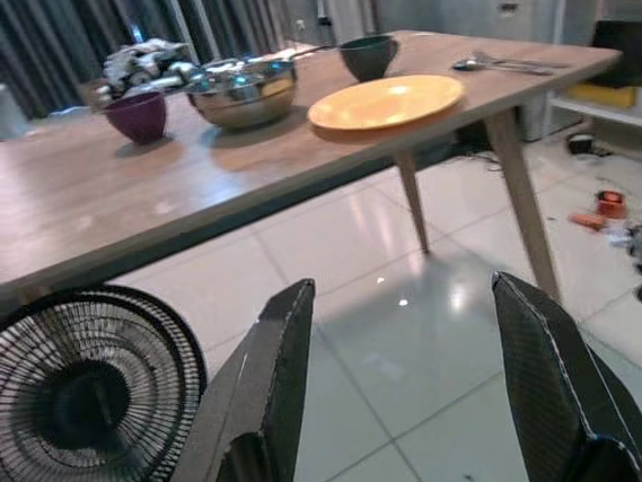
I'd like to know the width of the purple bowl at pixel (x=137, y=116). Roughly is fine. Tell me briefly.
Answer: Best guess: 3 in.
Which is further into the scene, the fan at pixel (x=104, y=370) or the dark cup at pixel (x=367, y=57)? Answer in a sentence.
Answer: It's the dark cup.
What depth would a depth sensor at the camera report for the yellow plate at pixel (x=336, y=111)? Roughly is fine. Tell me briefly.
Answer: Around 25 in.
